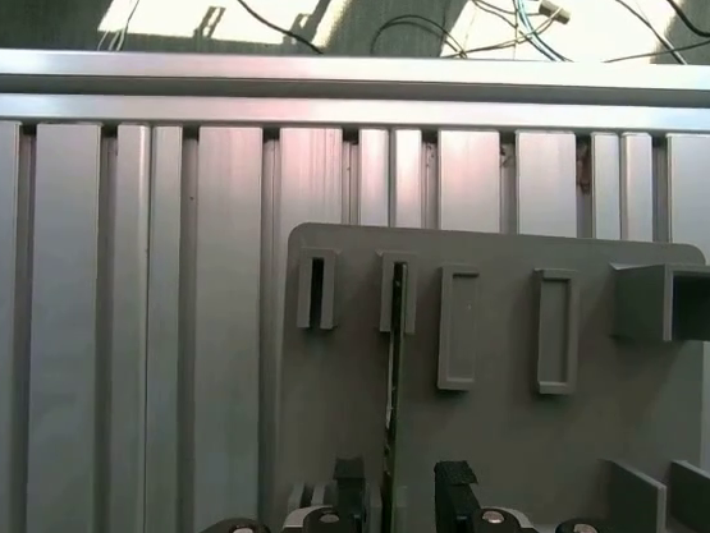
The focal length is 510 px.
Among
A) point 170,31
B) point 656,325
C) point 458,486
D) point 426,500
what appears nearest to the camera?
point 458,486

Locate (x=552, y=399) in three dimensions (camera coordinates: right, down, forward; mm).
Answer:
(95, 64, 240)

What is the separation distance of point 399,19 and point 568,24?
377mm

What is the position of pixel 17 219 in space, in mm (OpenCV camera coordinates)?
(-167, -23, 254)

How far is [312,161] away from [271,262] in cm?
5.4

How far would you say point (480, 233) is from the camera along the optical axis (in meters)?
0.244

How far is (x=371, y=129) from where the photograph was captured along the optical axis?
10.10 inches

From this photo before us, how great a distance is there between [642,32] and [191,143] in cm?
122.6

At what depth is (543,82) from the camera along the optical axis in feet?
0.845

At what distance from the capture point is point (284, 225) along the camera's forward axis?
252 millimetres

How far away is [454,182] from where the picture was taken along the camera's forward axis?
0.255 meters

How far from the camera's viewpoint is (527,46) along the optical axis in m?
1.122

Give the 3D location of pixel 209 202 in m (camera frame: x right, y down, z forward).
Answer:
(-0.072, -0.031, 0.253)

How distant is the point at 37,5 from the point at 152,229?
1179mm

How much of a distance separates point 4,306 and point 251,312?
12.0 cm

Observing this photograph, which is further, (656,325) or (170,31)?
(170,31)

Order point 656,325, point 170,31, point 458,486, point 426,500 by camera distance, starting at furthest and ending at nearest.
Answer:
point 170,31 → point 426,500 → point 656,325 → point 458,486

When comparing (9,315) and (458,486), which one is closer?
(458,486)

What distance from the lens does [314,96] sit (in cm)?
26.3

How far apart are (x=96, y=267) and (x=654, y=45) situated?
1289mm

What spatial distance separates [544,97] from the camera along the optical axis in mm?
262

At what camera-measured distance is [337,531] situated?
10.7cm

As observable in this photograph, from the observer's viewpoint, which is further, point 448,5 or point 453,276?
point 448,5
